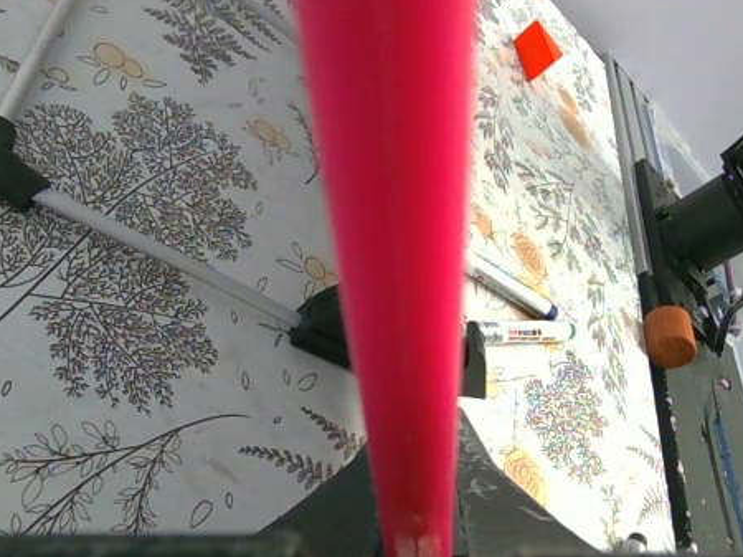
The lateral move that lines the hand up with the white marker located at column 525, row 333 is 5 centimetres to the right.
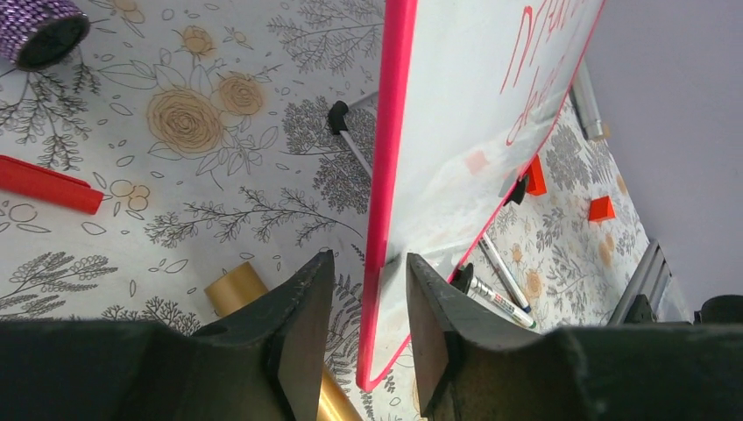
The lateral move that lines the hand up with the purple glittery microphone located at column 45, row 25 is 13 centimetres to the left.
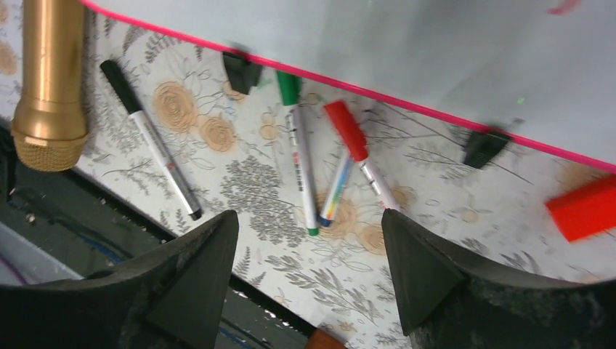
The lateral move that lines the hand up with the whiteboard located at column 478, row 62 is 8 centimetres to the right.
